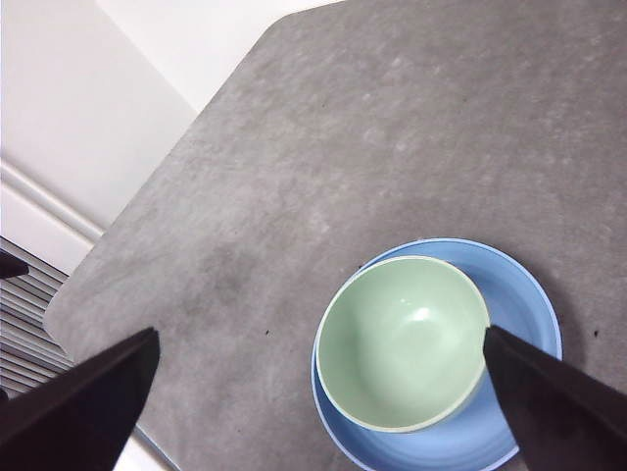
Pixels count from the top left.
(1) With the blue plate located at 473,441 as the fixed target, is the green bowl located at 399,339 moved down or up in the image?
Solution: Down.
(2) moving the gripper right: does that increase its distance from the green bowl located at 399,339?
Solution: No.
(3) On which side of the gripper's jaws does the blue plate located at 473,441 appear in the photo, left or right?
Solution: Right.
